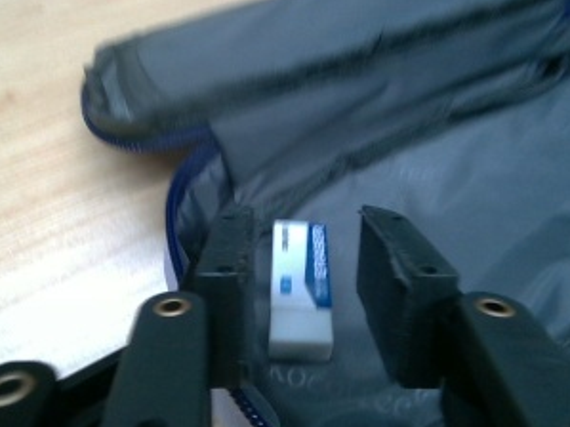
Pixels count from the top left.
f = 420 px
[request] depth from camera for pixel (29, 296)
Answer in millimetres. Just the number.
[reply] 141
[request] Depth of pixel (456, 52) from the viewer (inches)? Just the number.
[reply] 6.5
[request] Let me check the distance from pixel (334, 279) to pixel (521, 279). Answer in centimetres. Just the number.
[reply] 6.2
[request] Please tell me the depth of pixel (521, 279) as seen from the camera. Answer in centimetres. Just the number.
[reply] 14.1
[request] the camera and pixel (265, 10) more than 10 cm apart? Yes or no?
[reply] yes
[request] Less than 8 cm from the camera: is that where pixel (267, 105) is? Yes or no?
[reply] no
